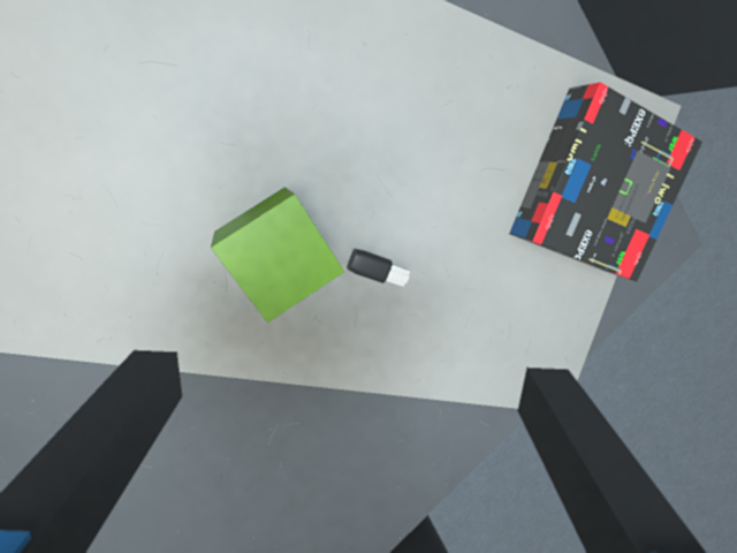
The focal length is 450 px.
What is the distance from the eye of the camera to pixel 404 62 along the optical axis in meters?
0.286

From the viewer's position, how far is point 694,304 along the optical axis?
1.444 meters

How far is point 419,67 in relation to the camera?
28.9 centimetres

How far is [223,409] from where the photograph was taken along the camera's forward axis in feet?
1.028

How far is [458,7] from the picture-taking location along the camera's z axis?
0.940 ft

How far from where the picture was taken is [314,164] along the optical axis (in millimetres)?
287

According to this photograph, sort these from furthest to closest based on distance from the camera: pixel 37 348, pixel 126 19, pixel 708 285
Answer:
1. pixel 708 285
2. pixel 37 348
3. pixel 126 19

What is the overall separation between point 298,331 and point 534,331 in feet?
0.637

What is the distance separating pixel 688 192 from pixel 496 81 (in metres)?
1.325

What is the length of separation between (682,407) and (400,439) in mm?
1627

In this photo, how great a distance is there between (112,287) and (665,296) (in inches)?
61.36

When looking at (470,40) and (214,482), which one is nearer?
(470,40)

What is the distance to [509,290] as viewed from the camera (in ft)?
1.158

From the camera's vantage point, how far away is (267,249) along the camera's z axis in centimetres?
24.1

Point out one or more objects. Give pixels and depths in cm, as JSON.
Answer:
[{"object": "plug", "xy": [377, 267], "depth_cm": 30.4}, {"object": "block", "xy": [275, 254], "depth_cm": 24.2}, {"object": "box", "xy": [605, 181], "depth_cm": 31.4}]

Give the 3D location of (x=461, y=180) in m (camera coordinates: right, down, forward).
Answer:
(0.065, -0.068, 0.318)

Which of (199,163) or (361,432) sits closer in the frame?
(199,163)

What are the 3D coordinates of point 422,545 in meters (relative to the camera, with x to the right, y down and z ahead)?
(0.047, 0.237, 0.398)
